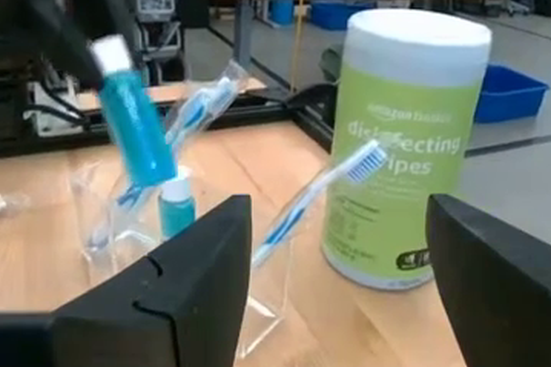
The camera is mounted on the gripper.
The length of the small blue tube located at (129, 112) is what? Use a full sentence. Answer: The actual length of the small blue tube located at (129, 112) is close to 92 mm.
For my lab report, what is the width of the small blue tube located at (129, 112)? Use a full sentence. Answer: Edge to edge, the small blue tube located at (129, 112) spans 29 mm.
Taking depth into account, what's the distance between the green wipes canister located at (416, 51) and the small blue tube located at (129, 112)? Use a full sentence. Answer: The real-world distance between the green wipes canister located at (416, 51) and the small blue tube located at (129, 112) is approximately 186 mm.
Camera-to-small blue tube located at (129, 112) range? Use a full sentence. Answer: The small blue tube located at (129, 112) lies at roughly 289 mm from the camera.
